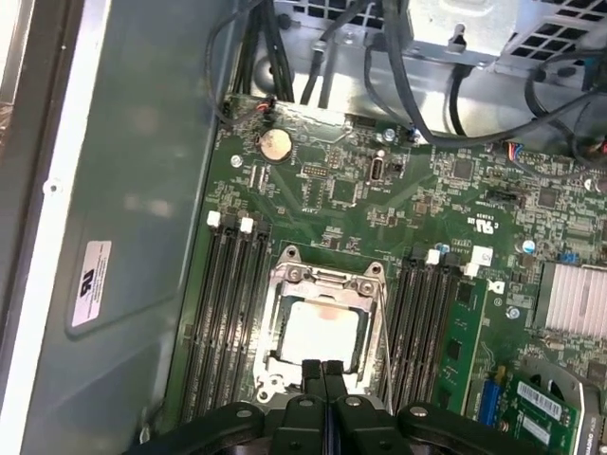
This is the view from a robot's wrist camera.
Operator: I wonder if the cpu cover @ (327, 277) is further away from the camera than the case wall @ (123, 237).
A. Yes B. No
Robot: A.
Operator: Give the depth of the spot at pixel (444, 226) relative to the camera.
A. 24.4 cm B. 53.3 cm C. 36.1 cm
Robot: A.
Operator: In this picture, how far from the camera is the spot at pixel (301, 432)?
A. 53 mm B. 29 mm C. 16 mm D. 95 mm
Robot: D.
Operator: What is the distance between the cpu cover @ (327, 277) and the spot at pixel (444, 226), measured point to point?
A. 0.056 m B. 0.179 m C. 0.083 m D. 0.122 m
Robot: C.
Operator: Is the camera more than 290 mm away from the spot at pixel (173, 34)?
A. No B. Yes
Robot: A.
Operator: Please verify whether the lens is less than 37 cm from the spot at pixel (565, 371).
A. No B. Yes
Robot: B.
